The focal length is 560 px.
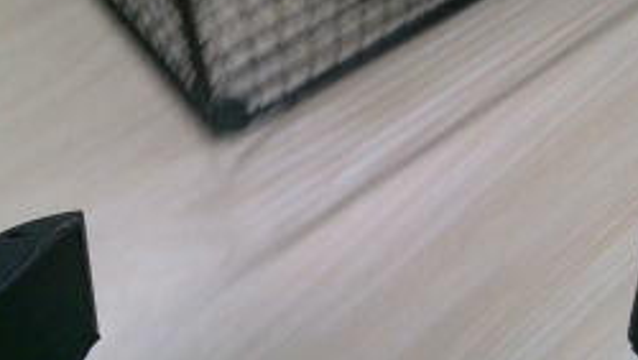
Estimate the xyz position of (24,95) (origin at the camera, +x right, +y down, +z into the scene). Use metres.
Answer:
(-0.132, -0.038, 0.248)

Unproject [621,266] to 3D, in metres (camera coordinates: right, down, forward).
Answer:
(0.108, 0.031, 0.197)

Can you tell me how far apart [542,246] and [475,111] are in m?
0.066

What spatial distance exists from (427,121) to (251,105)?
0.246 feet

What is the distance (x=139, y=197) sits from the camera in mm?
217

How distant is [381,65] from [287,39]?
0.046m

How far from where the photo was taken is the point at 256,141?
9.11 inches

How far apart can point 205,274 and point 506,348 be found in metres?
0.107

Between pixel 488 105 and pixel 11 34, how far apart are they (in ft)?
0.749

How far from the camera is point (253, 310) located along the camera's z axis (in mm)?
191

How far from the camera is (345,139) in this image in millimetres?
231

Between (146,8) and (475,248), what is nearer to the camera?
(475,248)

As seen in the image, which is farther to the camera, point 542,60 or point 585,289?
point 542,60

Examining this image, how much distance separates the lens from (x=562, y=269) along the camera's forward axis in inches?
7.76

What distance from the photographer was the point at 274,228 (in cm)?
20.8

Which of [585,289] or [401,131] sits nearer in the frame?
[585,289]

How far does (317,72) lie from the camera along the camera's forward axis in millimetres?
248

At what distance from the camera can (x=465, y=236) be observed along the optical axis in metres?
0.205

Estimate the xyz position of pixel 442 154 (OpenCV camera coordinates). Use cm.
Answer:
(5.0, -1.0, 22.6)

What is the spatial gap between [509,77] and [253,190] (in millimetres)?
124

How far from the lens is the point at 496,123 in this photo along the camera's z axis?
0.234 meters
